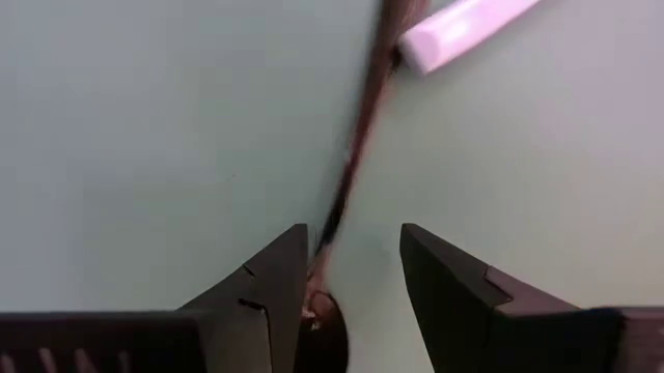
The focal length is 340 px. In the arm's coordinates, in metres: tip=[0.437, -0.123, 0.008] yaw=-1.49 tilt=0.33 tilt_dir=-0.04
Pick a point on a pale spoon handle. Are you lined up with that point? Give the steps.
Pale spoon handle: at (468, 25)
Where the gripper would land: (362, 241)
Error right in the picture ≈ 0.032 m
Error up in the picture ≈ 0.069 m
Picture right, in the arm's axes = (cos(yaw), sin(yaw)) = (cos(-1.49), sin(-1.49)) = (0.081, -0.997)
Picture up, in the arm's axes = (-sin(yaw), cos(yaw)) = (0.997, 0.081)
Move = error right × picture right + error up × picture up = 0.032 × (0.081, -0.997) + 0.069 × (0.997, 0.081) = (0.071, -0.026) m
Target = tip + move = (0.437, -0.123) + (0.071, -0.026) = (0.508, -0.149) m
Distance to move = √(0.071² + (-0.026)²) = 0.076 m
Lined up (within 0.02 m)? 0.076 ≥ 0.02, so no
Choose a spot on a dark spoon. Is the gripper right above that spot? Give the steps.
Dark spoon: at (353, 155)
Where the gripper would land: (362, 241)
Error right in the picture ≈ -0.004 m
Error up in the picture ≈ 0.028 m
Picture right, in the arm's axes = (cos(yaw), sin(yaw)) = (cos(-1.49), sin(-1.49)) = (0.081, -0.997)
Picture up, in the arm's axes = (-sin(yaw), cos(yaw)) = (0.997, 0.081)
Move = error right × picture right + error up × picture up = -0.004 × (0.081, -0.997) + 0.028 × (0.997, 0.081) = (0.028, 0.006) m
Target = tip + move = (0.437, -0.123) + (0.028, 0.006) = (0.465, -0.117) m
Distance to move = √(0.028² + 0.006²) = 0.029 m
Lined up (within 0.02 m)? 0.029 ≥ 0.02, so no
